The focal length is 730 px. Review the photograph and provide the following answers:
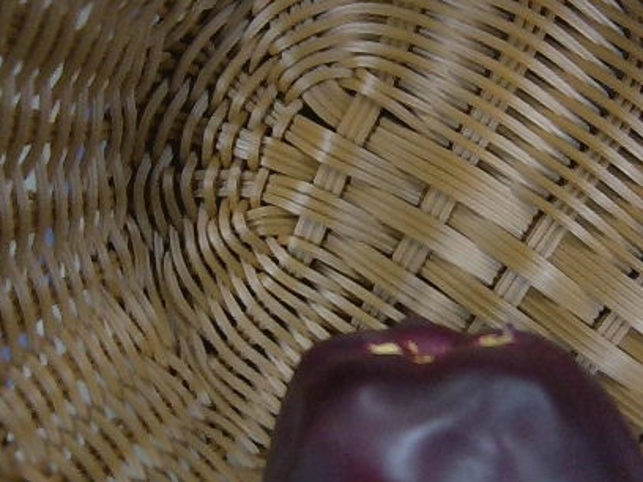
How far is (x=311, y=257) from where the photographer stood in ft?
0.704

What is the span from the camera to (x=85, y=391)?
0.199 meters

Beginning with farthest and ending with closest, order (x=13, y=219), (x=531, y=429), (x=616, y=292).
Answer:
(x=616, y=292), (x=13, y=219), (x=531, y=429)

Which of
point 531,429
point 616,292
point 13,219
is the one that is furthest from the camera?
point 616,292

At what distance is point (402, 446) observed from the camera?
0.123 metres

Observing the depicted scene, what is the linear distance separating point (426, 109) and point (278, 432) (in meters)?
0.104

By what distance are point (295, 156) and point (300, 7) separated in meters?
0.041

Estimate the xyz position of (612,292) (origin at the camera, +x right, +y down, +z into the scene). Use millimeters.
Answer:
(85, 15, 208)

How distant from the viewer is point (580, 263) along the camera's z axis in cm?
20.8

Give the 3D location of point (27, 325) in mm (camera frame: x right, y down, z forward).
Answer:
(-73, 21, 191)

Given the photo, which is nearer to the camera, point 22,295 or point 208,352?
point 22,295

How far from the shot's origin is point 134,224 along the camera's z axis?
0.218 metres

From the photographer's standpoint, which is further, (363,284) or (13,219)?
(363,284)

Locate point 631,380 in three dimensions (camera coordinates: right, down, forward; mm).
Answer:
(92, 42, 211)

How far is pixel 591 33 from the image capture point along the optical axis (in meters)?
0.201

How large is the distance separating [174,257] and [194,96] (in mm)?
46

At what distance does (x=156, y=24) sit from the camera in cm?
19.9

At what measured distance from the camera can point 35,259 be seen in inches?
7.65

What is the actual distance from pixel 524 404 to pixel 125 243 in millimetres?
132

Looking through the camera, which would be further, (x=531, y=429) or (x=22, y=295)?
(x=22, y=295)

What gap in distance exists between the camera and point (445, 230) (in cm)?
20.9

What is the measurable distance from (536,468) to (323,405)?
3.8 cm

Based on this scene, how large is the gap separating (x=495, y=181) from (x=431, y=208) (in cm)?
2.0
